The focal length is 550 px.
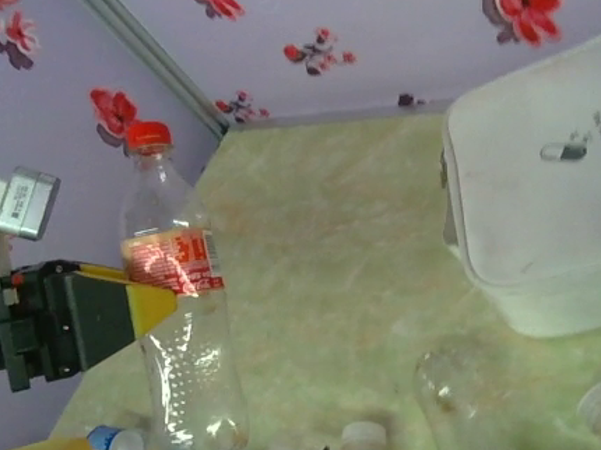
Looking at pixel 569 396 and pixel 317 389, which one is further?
pixel 317 389

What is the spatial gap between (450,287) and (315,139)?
1.207 ft

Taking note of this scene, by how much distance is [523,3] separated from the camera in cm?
57.6

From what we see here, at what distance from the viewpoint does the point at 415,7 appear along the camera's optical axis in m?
0.644

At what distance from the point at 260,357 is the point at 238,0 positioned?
48.1 cm

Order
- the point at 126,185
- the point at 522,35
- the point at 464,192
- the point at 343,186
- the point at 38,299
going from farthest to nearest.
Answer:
the point at 126,185, the point at 343,186, the point at 522,35, the point at 464,192, the point at 38,299

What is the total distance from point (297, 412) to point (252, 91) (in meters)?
0.560

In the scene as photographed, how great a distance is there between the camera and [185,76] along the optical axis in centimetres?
96.8

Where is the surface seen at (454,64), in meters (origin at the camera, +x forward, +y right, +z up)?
(0.687, 0.197, 0.204)

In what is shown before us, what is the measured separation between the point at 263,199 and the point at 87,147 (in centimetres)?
29.7

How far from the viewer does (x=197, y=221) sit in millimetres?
390

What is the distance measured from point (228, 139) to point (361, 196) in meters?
0.359

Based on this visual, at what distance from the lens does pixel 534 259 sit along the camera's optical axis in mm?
414

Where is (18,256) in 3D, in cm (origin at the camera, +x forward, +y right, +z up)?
(81.4, -40.4, -4.6)

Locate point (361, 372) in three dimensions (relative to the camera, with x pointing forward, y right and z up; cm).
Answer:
(55.1, 6.3, -15.1)

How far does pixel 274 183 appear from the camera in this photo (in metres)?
0.823

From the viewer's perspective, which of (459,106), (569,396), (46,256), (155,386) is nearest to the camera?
(155,386)

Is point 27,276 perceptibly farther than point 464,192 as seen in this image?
No

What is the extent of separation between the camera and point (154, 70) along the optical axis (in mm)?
948

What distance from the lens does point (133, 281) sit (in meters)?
0.379

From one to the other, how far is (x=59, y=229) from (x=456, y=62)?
0.627 m

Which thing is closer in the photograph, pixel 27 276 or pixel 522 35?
pixel 27 276

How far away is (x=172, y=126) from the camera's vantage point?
0.989 meters
